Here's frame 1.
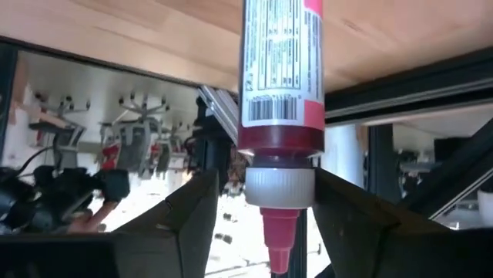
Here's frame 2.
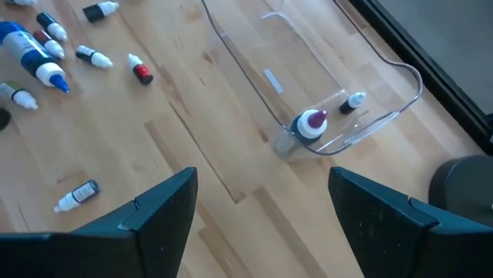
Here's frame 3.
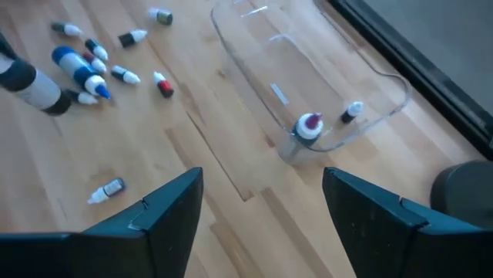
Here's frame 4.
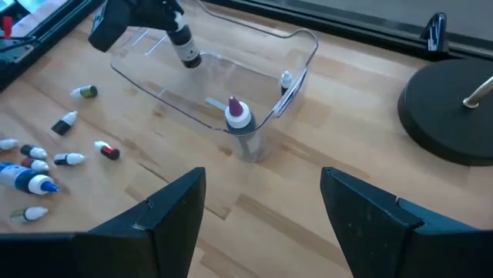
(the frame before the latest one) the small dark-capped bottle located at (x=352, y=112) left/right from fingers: Right by 15.0cm.
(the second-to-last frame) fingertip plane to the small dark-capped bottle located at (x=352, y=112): 27.2cm.
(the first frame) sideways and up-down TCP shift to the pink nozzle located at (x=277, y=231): Right by 0.1cm and down by 0.7cm.
